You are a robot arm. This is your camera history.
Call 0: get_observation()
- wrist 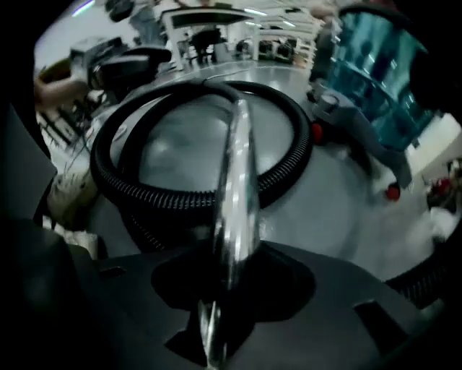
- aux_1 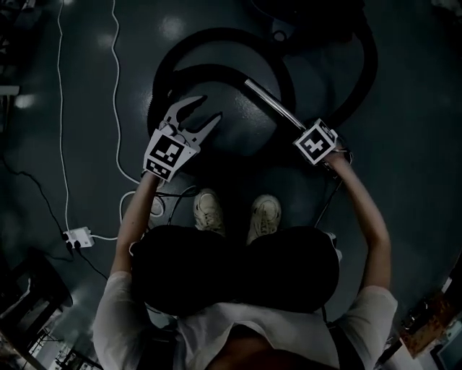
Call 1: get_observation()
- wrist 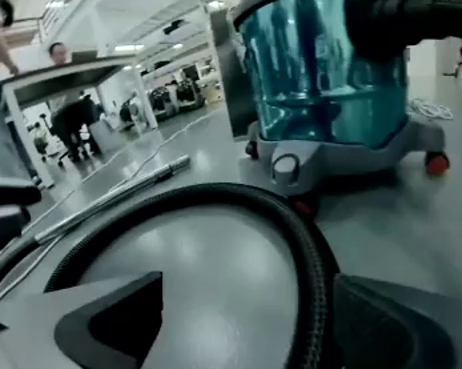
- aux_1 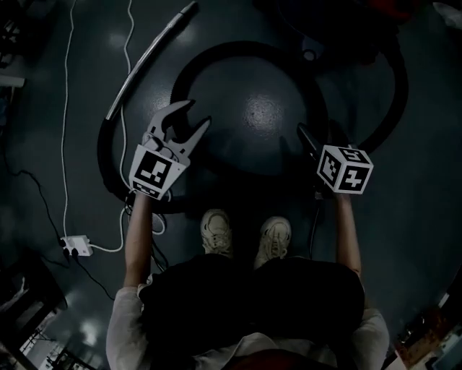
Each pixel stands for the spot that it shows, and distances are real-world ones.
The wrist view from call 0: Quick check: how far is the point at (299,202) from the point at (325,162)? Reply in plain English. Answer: I'd say 4.7 inches.
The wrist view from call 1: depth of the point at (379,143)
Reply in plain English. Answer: The depth is 9.9 inches.
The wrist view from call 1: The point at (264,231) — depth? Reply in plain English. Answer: 12.2 inches from the camera.
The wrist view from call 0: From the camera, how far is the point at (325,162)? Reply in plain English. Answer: Roughly 7.3 inches.
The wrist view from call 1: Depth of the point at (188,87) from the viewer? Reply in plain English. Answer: Its depth is about 97.3 inches.
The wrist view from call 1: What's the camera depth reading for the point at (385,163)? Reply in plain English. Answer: Roughly 10.1 inches from the viewpoint.
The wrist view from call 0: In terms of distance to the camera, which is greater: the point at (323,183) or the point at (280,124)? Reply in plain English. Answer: Farther: the point at (280,124)
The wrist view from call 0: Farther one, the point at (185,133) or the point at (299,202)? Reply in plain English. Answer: The more distant is the point at (185,133).
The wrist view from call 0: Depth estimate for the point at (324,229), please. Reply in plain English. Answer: Its depth is about 5.2 inches.
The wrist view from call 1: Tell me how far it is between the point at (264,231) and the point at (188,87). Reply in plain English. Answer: About 103.1 inches, straight-line.
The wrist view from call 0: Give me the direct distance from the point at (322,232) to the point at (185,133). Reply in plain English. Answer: roughly 12.9 inches
